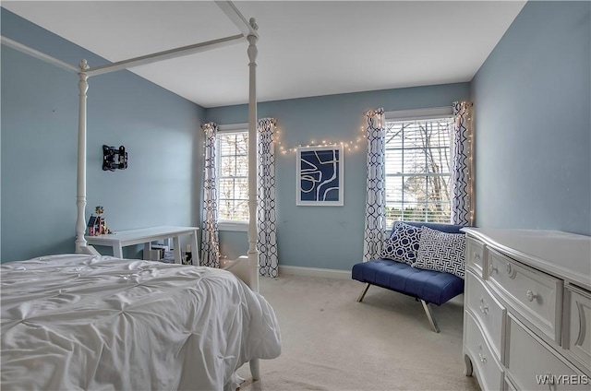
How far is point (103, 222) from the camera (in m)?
2.784
